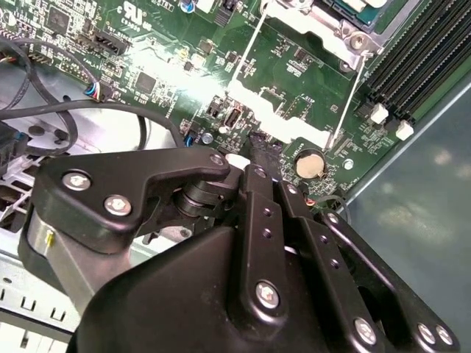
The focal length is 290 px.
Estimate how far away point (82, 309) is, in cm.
6.4
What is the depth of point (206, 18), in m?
0.163
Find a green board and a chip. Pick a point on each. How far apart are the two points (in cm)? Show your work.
Green board: at (310, 90), depth ≈ 18.1 cm
Chip: at (144, 82), depth ≈ 18.5 cm
Gap in the image plane ≈ 10.4 cm
Depth gap = 18.5 − 18.1 = 0.4 cm
Total distance = √(gap in the image plane² + depth gap²) = √(10.4² + 0.4²) = 10.4 cm
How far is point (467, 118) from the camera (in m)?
0.158
